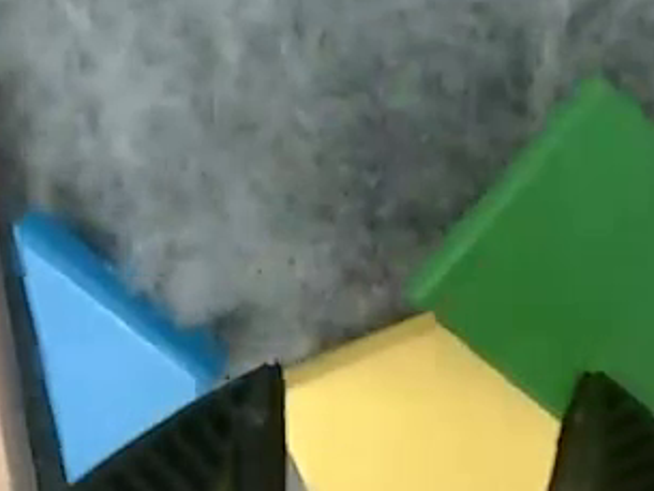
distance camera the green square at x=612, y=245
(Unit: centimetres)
12.6
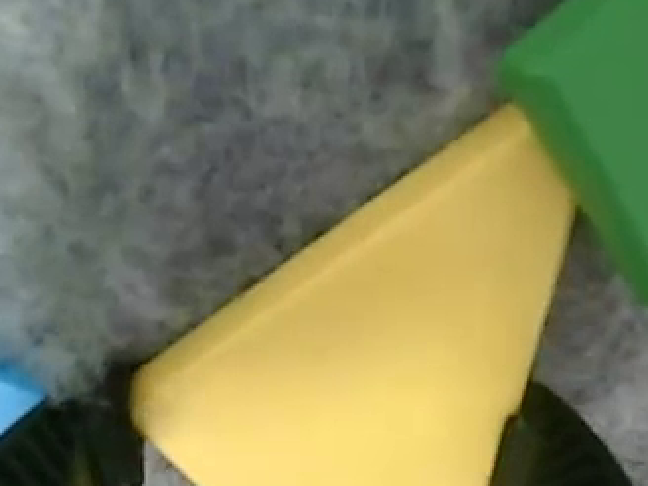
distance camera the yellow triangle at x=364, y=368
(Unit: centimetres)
10.6
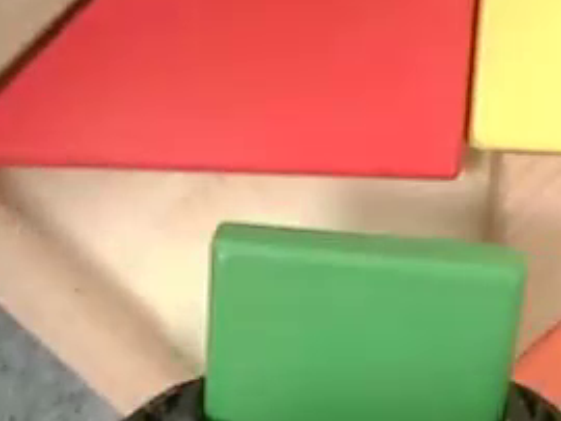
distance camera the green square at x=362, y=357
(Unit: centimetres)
11.0
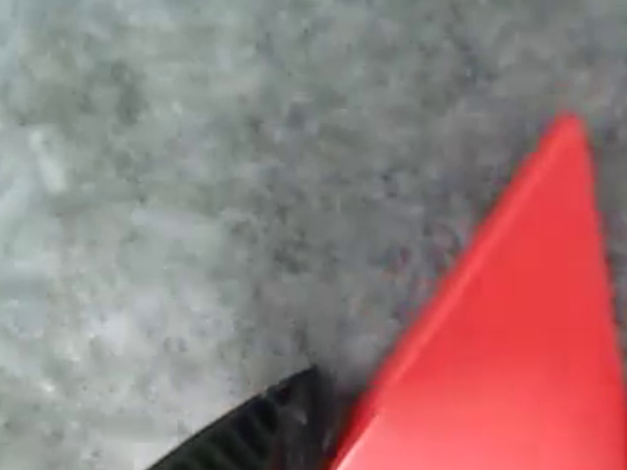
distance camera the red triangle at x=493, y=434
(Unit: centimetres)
10.5
